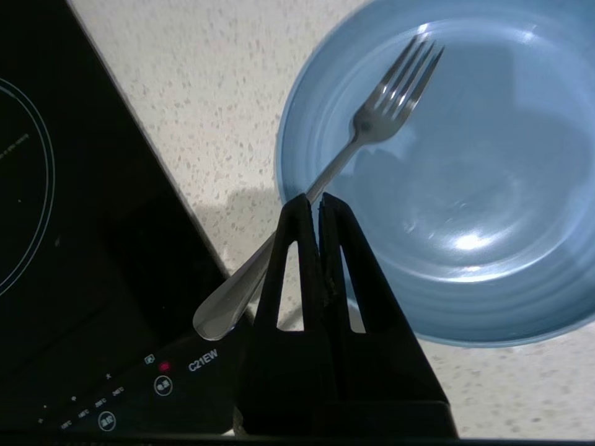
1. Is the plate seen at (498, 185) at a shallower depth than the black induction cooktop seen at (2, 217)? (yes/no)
Yes.
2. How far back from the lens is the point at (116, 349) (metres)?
0.244 metres.
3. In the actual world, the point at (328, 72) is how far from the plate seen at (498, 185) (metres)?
0.111 metres.
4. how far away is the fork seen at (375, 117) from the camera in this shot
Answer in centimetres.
22.9 centimetres.
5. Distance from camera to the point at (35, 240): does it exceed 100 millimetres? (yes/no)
Yes.
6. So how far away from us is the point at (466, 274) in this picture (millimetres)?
219 millimetres.
